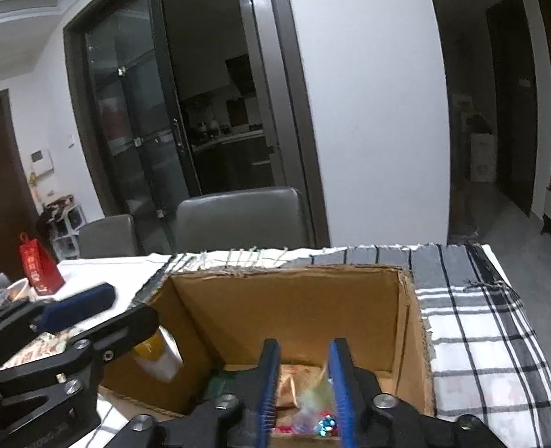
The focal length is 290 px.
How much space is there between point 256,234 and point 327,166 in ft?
2.386

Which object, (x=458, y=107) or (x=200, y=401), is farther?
(x=458, y=107)

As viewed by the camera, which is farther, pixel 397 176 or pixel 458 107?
pixel 458 107

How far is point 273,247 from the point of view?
2.134ft

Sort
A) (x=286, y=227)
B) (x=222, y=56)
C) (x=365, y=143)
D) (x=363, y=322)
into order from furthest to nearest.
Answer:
(x=222, y=56)
(x=365, y=143)
(x=286, y=227)
(x=363, y=322)

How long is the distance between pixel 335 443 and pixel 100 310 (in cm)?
15.7

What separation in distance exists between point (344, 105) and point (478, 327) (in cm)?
105.6

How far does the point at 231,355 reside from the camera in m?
0.320

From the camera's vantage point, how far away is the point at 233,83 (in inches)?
131.84

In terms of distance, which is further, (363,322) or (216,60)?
(216,60)

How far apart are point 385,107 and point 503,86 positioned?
7.530 feet

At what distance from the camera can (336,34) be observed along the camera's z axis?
3.281 ft

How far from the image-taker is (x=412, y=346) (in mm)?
169

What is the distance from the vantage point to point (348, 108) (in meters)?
1.131

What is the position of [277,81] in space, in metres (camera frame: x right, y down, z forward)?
(-0.004, -0.712, 1.306)

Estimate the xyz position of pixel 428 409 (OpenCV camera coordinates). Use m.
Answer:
(0.073, 0.088, 0.103)

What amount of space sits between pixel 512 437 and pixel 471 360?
11.7 centimetres

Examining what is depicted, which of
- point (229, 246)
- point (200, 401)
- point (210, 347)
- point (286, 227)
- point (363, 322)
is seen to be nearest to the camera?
point (363, 322)

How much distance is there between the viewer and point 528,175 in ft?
5.970

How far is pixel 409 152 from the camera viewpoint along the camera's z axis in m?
1.127

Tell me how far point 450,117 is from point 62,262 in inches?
69.20

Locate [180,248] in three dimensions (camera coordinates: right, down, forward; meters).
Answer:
(-0.256, 0.060, 0.745)

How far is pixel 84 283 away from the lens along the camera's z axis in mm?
713
